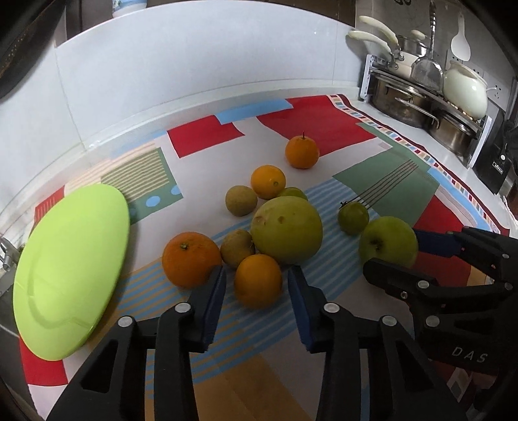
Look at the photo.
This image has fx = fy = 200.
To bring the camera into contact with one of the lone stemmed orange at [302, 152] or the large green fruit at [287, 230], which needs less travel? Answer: the large green fruit
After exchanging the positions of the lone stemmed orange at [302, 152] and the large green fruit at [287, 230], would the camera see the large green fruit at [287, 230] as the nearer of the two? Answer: no
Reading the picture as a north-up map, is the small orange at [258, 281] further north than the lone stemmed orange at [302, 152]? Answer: no
